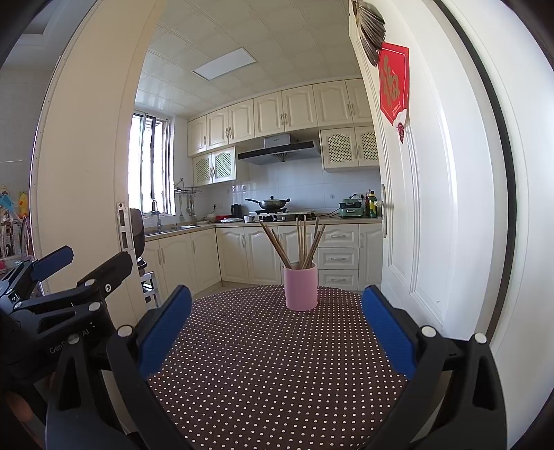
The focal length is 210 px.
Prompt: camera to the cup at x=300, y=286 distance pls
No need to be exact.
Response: 0.5 m

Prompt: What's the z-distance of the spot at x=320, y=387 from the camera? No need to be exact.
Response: 0.2 m

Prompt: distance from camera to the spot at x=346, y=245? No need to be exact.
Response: 1.9 m

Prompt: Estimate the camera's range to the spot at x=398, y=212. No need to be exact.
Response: 0.7 m

